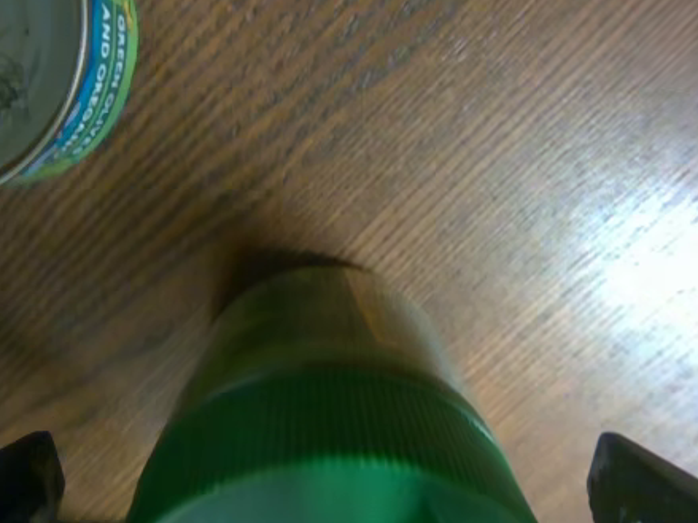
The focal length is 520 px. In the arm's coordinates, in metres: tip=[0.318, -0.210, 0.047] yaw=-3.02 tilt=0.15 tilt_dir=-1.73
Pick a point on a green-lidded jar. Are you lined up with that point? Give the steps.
Green-lidded jar: at (328, 457)
Where the gripper would land: (321, 340)
Error right in the picture ≈ -0.001 m
Error up in the picture ≈ 0.021 m, ignoring height (the point only appears below the landing spot because of the viewpoint)
Picture right, in the arm's axes = (cos(yaw), sin(yaw)) = (cos(-3.02), sin(-3.02)) = (-0.993, -0.121)
Picture up, in the arm's axes = (-sin(yaw), cos(yaw)) = (0.121, -0.993)
Move = error right × picture right + error up × picture up = -0.001 × (-0.993, -0.121) + 0.021 × (0.121, -0.993) = (0.004, -0.021) m
Goal = tip + move = (0.318, -0.210) + (0.004, -0.021) = (0.322, -0.231) m
Length of the move = √(0.004² + (-0.021)²) = 0.021 m
Lined up (within 0.02 m)? 0.021 ≥ 0.02, so no
